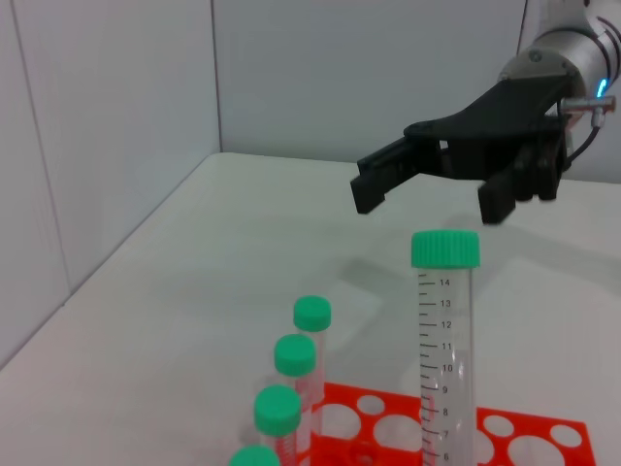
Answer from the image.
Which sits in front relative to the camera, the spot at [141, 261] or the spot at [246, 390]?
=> spot at [246, 390]
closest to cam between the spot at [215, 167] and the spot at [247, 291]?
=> spot at [247, 291]
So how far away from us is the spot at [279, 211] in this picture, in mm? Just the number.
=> 673
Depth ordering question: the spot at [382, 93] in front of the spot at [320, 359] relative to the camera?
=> no
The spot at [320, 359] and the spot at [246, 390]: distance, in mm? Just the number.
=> 117
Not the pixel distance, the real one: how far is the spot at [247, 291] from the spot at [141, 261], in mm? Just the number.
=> 116
